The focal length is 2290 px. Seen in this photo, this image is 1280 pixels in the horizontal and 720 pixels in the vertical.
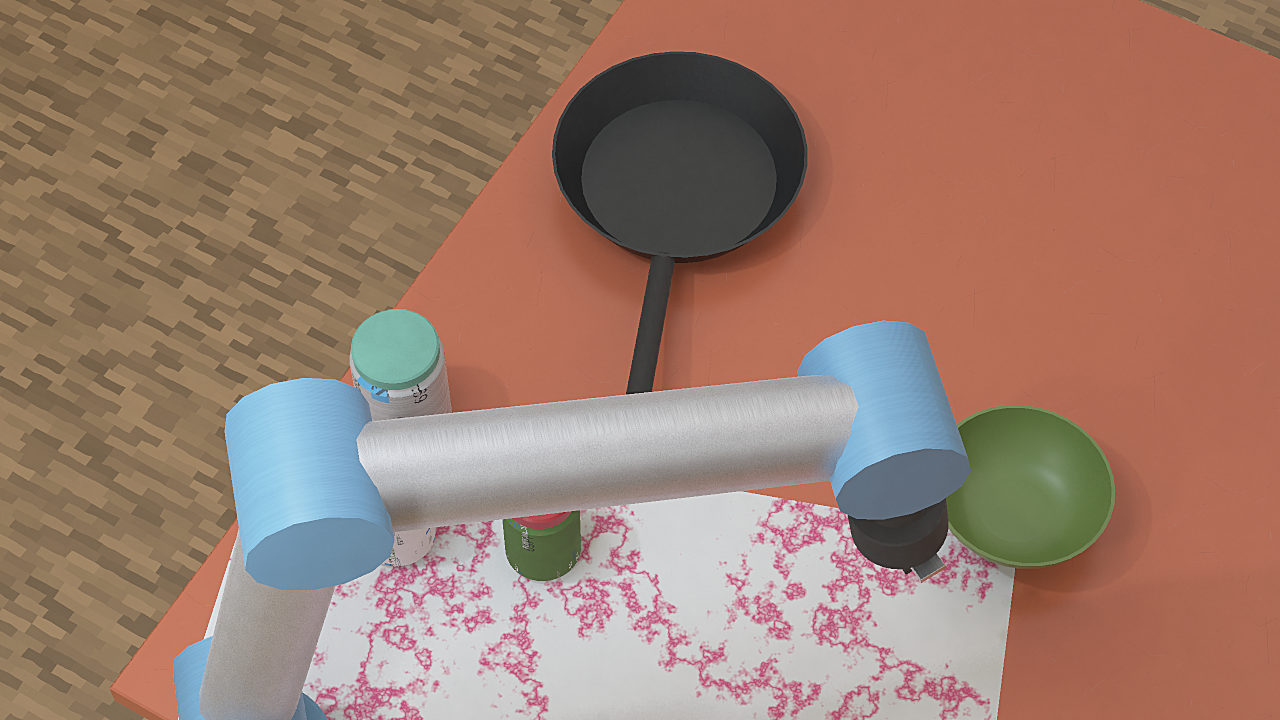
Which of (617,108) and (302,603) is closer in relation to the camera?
(302,603)

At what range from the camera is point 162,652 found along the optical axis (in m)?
1.927

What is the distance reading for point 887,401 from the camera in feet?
5.126

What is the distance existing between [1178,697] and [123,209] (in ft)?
6.223

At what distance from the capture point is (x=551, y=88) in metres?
3.418

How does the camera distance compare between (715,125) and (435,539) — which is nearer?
(435,539)

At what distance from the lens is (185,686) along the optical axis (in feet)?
5.800

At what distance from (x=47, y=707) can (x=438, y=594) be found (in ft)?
3.703

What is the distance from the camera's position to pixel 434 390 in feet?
6.391

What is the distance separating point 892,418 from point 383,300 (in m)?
1.752

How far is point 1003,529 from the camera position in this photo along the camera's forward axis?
1.987m

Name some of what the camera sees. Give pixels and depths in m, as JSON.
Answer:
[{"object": "jar", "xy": [400, 366], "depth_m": 1.920}, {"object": "pan", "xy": [677, 168], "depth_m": 2.188}]

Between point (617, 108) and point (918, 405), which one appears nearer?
point (918, 405)

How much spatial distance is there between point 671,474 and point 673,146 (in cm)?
72.5

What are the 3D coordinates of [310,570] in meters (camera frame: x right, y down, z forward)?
(-0.214, 0.137, 1.490)

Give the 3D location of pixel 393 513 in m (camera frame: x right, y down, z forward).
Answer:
(-0.160, 0.100, 1.488)

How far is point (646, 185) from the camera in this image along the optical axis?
85.74 inches

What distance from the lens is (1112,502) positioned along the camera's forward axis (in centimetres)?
194.8
